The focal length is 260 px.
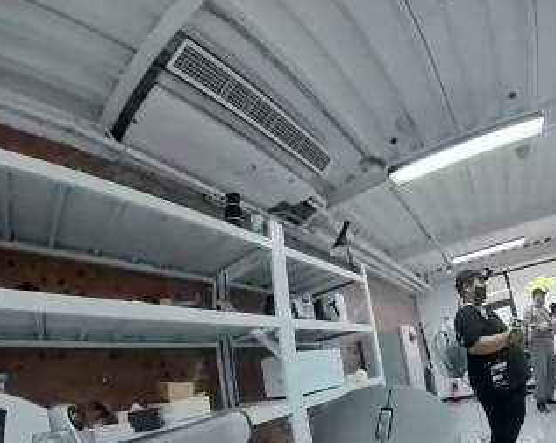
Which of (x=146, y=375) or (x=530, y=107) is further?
(x=530, y=107)

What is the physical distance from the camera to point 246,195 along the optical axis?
217.4 centimetres

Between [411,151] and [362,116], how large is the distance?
0.574 metres

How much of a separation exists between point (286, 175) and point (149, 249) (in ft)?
3.352

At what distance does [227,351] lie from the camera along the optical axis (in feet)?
5.096

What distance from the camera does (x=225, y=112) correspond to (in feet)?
5.507

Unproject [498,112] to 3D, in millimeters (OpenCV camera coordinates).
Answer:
(1560, -996, 1638)

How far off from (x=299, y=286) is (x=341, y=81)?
1.452 m

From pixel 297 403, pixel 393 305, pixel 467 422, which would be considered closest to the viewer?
pixel 297 403

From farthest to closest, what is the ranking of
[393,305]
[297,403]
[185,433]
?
[393,305] → [297,403] → [185,433]

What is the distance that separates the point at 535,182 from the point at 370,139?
79.72 inches

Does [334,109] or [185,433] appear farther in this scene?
[334,109]

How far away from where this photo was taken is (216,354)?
1539mm

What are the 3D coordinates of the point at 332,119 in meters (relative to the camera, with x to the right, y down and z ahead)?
(0.353, -0.749, 1.984)

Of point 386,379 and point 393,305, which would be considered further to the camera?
point 393,305

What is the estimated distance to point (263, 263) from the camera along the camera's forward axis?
1.662 meters

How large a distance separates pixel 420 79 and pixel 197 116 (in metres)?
1.351

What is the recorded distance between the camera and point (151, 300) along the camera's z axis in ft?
4.922

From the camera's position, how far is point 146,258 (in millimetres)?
1467

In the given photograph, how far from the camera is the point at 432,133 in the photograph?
6.404ft

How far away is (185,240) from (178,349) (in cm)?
62.2

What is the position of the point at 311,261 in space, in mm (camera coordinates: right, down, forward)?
(194, 238, 1619)

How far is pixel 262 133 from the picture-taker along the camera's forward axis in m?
1.780
